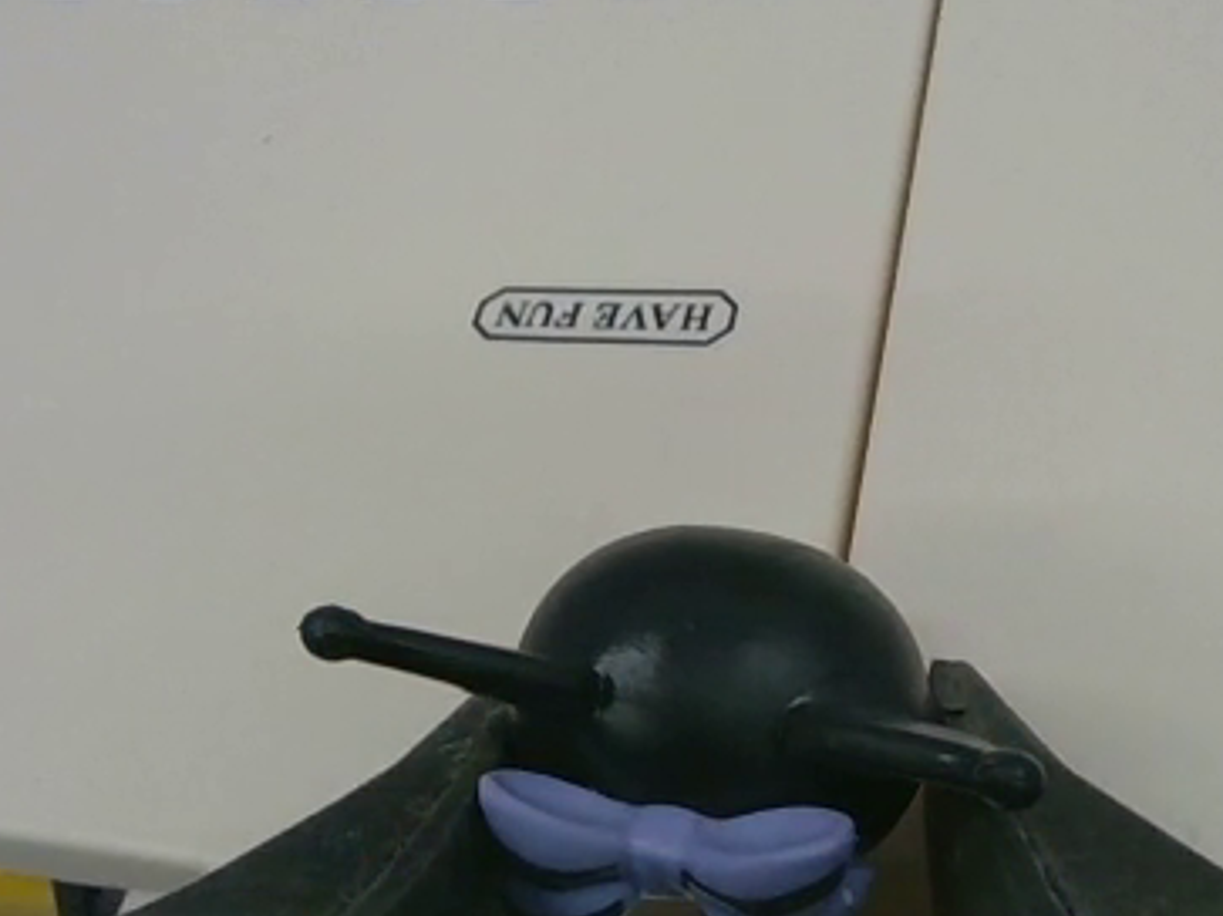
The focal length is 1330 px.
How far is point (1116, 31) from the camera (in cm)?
20.4
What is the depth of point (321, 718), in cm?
17.1
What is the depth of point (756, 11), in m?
0.220
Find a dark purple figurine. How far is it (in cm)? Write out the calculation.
Position in the image: (715, 692)
Edge pixels: (501, 842), (847, 568)
Apparent span = √((847 − 501)² + (842 − 568)²) = 441 px
Real span ≈ 4.1 cm
Depth = focal length × real span ÷ apparent span = 1330 × 4.1 ÷ 441 = 12.4 cm
